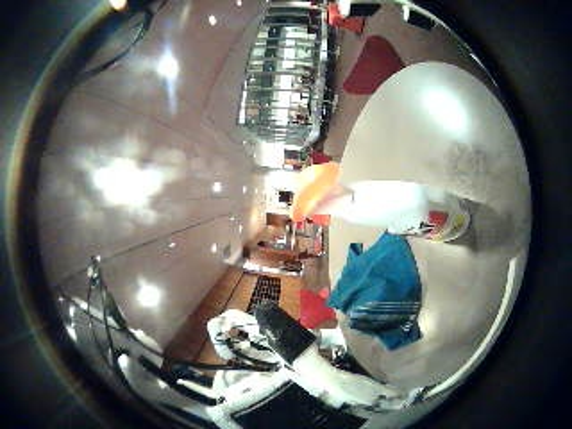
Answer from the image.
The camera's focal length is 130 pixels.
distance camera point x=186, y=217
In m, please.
2.33 m
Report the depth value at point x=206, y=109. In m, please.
2.34 m
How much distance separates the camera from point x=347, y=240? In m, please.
0.58 m
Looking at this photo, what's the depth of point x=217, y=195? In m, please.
3.34 m
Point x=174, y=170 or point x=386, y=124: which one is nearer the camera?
Point x=386, y=124
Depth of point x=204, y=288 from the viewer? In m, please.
2.91 m
